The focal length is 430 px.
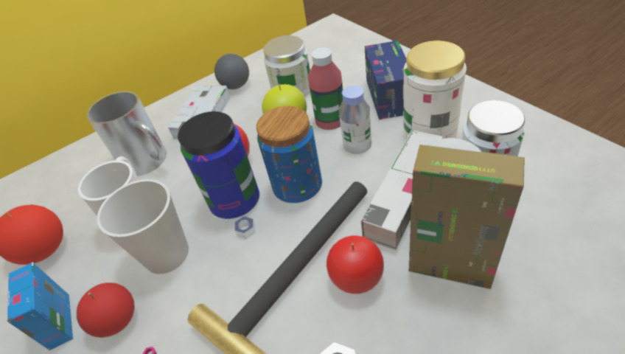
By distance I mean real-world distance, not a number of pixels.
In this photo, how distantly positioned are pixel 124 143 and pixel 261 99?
10.24 inches

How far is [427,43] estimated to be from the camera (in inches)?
23.58

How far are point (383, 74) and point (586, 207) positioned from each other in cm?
33.6

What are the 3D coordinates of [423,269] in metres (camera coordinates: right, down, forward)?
(0.130, 0.108, 0.502)

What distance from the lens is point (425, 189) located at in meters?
0.404

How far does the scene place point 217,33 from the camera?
1.005 m

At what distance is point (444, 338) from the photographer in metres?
0.457

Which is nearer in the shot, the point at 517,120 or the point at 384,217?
the point at 517,120

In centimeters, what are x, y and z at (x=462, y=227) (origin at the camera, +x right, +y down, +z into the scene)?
(14.9, 5.0, 42.5)

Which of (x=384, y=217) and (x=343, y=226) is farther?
(x=343, y=226)

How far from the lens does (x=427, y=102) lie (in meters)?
0.587

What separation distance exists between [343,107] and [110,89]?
0.574m

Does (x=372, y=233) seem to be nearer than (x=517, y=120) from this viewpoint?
No

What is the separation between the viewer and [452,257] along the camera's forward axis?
0.467 meters

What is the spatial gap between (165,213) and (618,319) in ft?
1.652

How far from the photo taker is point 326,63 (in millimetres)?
640

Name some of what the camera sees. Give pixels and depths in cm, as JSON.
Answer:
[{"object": "nut", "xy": [243, 223], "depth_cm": 59.6}, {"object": "bottle", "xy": [325, 89], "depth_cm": 65.8}, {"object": "jar", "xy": [290, 153], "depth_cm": 54.0}, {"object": "hammer", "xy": [276, 285], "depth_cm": 50.2}]

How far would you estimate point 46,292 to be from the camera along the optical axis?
0.503 m
